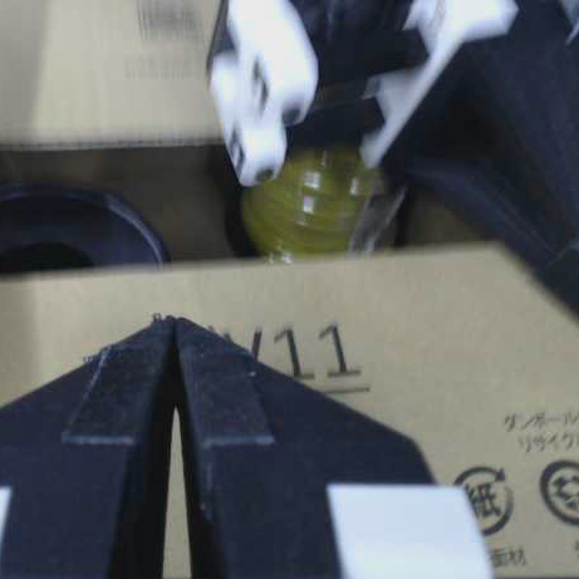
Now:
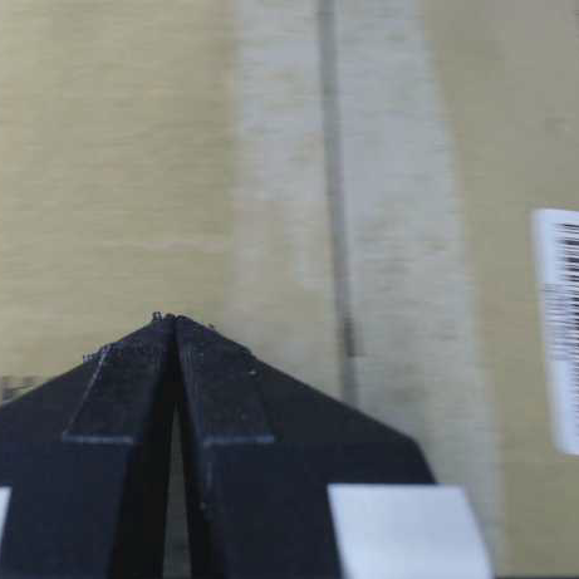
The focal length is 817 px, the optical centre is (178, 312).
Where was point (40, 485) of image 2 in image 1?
on the gripper
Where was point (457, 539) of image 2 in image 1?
on the gripper
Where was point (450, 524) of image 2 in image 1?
on the gripper
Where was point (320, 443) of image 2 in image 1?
on the gripper
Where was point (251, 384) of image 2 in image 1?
on the gripper
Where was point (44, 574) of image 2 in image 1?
on the gripper
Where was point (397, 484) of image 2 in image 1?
on the gripper
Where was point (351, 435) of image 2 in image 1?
on the gripper
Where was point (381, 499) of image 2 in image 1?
on the gripper
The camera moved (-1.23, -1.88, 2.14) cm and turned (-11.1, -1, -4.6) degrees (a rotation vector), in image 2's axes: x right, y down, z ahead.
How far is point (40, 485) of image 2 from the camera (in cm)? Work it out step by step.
Match in image 1: it moves with the camera, so can't triangulate
Depth by eye ~ 8.7 cm
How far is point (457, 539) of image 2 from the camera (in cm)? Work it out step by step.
Match in image 1: it moves with the camera, so can't triangulate
Depth by eye ~ 7.9 cm
